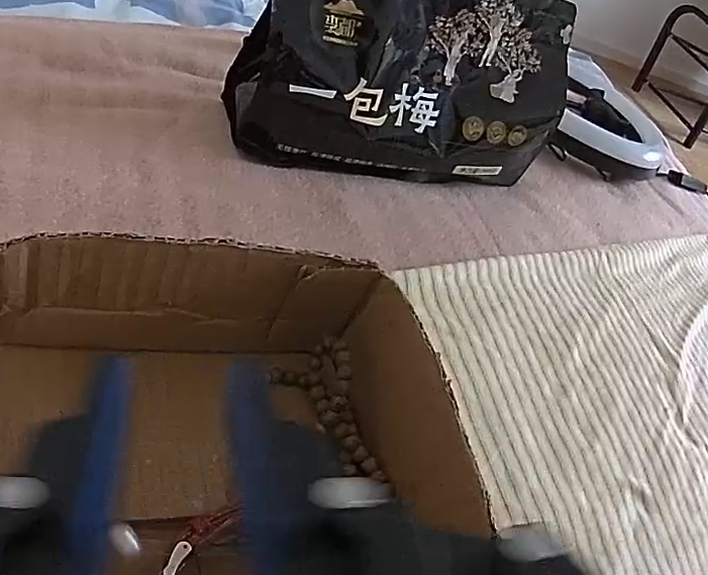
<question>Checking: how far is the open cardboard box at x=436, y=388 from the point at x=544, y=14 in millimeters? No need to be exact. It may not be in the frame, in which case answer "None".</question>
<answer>298</answer>
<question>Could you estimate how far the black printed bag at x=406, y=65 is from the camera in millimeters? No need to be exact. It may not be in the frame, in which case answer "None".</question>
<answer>378</answer>
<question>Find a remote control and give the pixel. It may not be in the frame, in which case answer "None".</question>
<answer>None</answer>
